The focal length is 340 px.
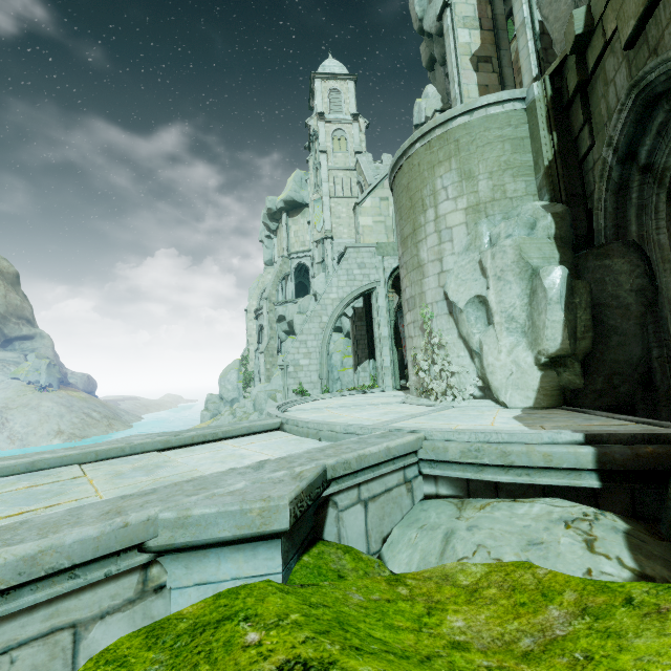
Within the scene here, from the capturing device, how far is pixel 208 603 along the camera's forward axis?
1603 millimetres

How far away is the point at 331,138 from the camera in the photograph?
39.5 meters

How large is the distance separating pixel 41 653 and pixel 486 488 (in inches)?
166

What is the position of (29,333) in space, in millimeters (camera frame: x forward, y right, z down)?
(55375, -50443, -260)

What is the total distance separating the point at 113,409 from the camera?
5709cm

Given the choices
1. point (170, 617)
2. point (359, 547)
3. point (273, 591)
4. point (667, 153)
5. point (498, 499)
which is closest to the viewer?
point (170, 617)

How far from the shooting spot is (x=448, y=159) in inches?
360

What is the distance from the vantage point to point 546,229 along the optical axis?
7480mm

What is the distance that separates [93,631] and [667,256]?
952 centimetres

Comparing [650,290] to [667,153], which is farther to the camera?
[650,290]

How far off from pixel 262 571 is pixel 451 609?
4.41 feet

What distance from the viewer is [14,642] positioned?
1906 mm

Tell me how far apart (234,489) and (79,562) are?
1.03 meters

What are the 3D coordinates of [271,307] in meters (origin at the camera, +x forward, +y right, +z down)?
(40.50, -7.78, -3.35)

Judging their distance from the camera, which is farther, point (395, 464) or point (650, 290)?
point (650, 290)

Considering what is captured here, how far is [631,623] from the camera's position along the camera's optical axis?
166 cm

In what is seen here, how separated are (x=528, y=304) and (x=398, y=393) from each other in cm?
828

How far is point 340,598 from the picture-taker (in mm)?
1961

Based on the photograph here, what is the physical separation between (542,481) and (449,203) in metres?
7.42

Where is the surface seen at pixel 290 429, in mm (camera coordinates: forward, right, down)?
(6543, -869, 1830)

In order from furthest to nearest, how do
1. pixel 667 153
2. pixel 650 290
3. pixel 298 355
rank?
pixel 298 355
pixel 650 290
pixel 667 153

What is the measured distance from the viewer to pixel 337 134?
39844 mm

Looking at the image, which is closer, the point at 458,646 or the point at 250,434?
the point at 458,646
